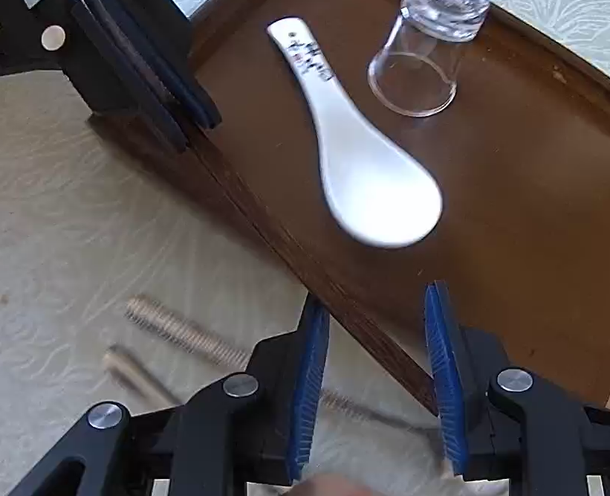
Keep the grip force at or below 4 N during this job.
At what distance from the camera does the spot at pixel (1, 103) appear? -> It's roughly 8.3 inches from the lens.
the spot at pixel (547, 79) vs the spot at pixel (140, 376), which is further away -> The spot at pixel (547, 79) is the farther one.
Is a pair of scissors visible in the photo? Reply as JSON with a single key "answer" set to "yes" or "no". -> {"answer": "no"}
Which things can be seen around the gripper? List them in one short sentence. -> There is a tray holding a spoon and a clear glass, with some blurry stick-like items on the patterned surface beside it.
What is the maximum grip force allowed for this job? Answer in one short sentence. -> The maximum grip force allowed is 4 N.
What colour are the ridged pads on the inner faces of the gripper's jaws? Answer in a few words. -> Dark blue
